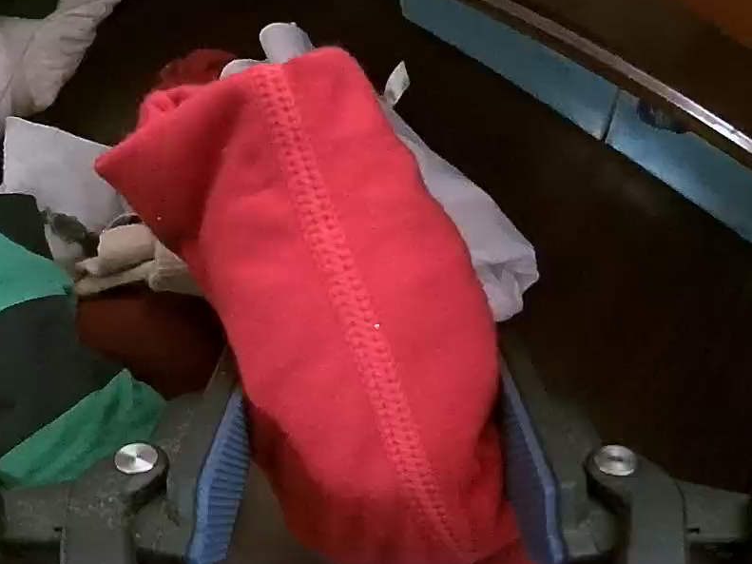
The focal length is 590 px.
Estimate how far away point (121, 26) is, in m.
0.340
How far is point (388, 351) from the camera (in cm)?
9.0
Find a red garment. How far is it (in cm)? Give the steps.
Position in the image: (277, 178)
Opposite edges: (252, 425), (484, 299)
Span in the image = sqrt((484 - 252)**2 + (425 - 299)**2) = 264 px
True span ~ 4.6 cm
Distance from the camera = focal length * true span / span in the image = 590 * 4.6 / 264 = 10.3 cm
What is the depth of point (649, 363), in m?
0.198
